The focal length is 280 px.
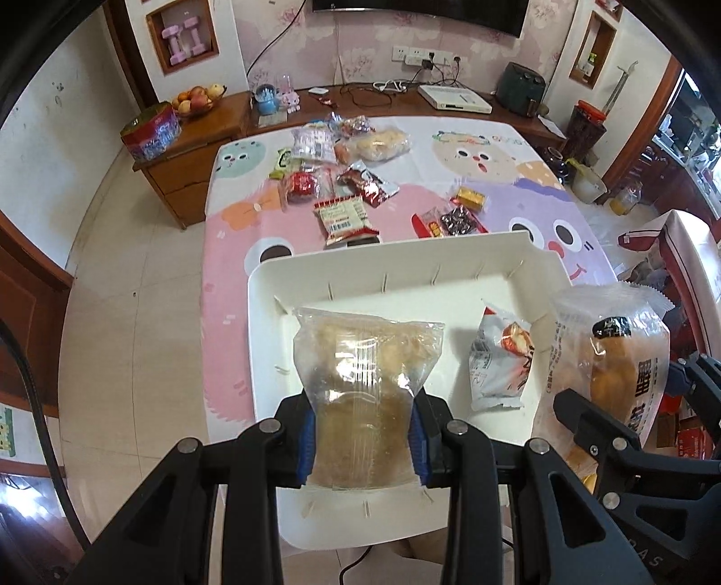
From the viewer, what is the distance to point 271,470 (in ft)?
0.211

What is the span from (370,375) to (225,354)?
245 millimetres

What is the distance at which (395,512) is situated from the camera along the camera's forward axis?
18.8 centimetres

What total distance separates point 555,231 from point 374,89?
1.231 m

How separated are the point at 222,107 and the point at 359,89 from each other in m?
0.674

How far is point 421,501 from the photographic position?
0.205 meters

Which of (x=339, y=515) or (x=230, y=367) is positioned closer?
(x=339, y=515)

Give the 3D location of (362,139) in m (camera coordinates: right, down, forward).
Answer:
(0.006, -0.270, 0.395)

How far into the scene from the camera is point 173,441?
2.590 feet

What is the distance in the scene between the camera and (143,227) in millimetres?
1189

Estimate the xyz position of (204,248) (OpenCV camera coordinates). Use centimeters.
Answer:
(-21.6, -8.0, 34.1)

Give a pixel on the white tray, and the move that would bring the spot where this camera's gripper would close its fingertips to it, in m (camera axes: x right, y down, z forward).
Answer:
(266,341), offset (-0.083, -0.002, 0.109)

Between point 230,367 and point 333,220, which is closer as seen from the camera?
point 230,367

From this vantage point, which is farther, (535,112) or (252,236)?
(535,112)

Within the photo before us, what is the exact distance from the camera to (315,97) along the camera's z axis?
1038 millimetres

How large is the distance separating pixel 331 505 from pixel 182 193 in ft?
4.134

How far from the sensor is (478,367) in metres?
0.249

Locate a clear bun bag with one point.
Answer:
(365, 365)

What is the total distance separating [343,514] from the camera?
0.647 ft
